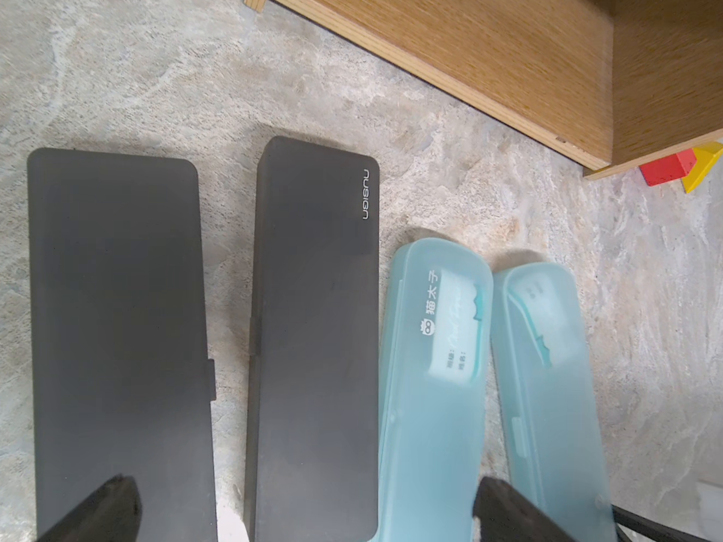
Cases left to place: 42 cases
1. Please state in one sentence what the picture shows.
The picture shows two dark grey rectangular cases and two translucent light blue cases lying side by side on a mottled grey surface, near a wooden structure.
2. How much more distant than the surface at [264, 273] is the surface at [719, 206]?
29.1 centimetres
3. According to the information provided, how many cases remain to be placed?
42 cases remain.
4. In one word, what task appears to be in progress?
Sorting
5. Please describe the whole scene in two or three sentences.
Four elongated cases, two dark grey and two translucent light blue, are laid out in a row on a mottled grey surface. A wooden structure resembling a shelf or box occupies the upper right, with red and yellow objects beside it. Dark, blurred shapes, probably the gripper's fingers, appear along the lower edge.
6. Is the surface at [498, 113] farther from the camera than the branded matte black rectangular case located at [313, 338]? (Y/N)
Y
